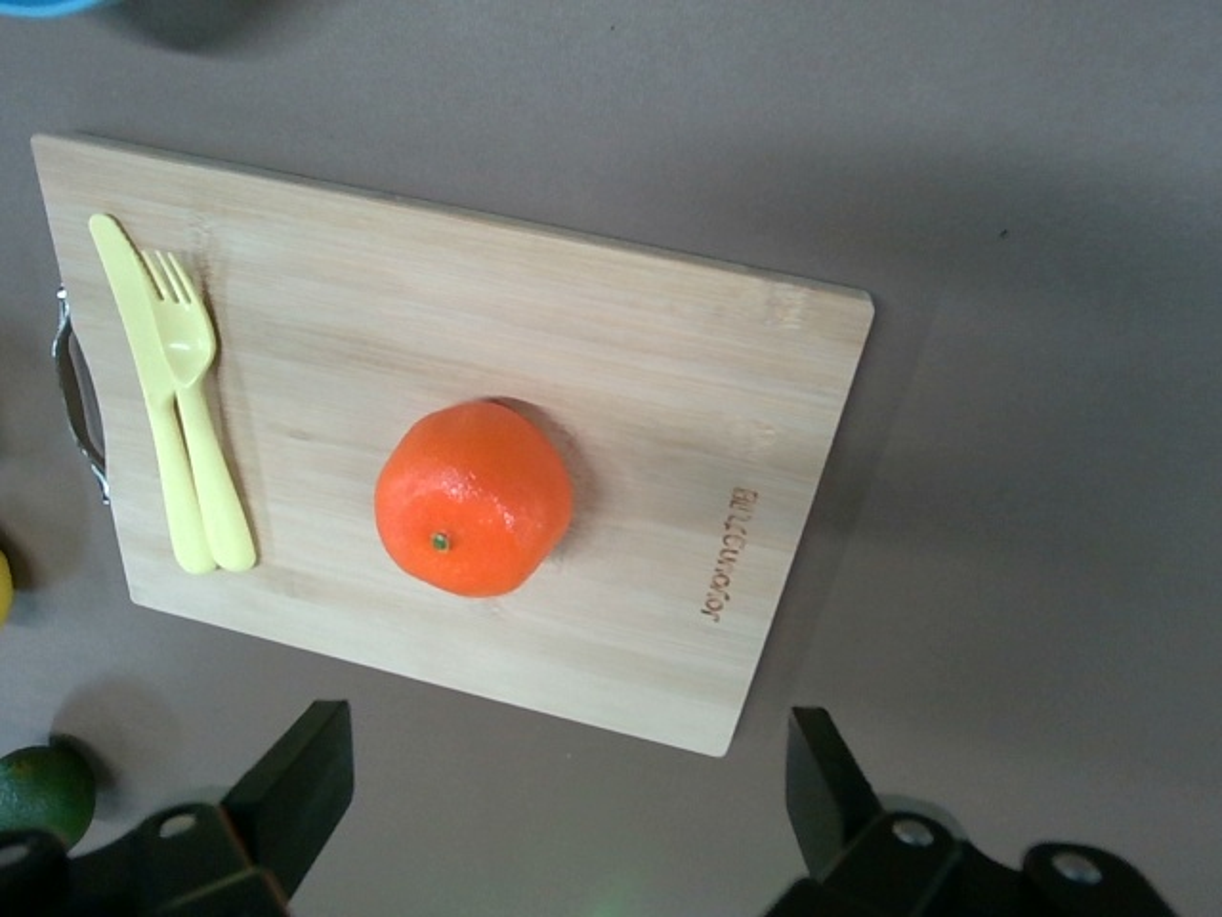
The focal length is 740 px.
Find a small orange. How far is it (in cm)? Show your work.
Pixel: (472, 497)
Opposite edges: (403, 568), (540, 431)
Span in pixels = sqrt((540 - 403)^2 + (568 - 431)^2) = 194 px
Actual span: about 7.4 cm
Distance from the camera = focal length * actual span / span in pixels = 740 * 7.4 / 194 = 28.2 cm
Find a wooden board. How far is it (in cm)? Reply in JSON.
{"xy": [684, 381], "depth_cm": 28.6}
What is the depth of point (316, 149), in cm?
28.3
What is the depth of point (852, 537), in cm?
31.9
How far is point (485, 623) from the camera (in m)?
0.362
